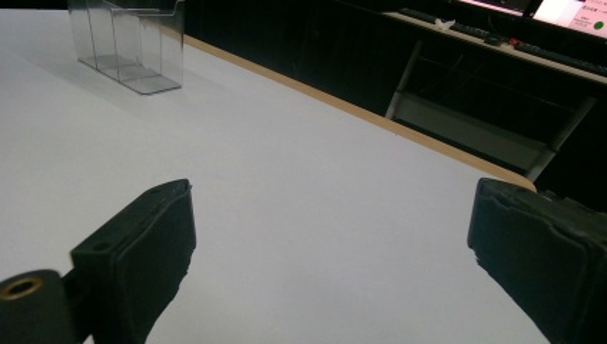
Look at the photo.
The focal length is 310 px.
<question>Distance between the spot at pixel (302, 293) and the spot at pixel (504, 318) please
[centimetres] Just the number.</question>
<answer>14.0</answer>
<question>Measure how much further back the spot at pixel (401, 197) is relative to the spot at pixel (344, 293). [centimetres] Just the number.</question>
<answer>10.6</answer>
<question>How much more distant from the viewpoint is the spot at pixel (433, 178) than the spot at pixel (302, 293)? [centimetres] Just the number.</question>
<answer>15.9</answer>
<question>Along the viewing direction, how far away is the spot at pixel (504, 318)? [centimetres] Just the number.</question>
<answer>20.9</answer>
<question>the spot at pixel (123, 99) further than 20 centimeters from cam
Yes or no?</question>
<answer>yes</answer>
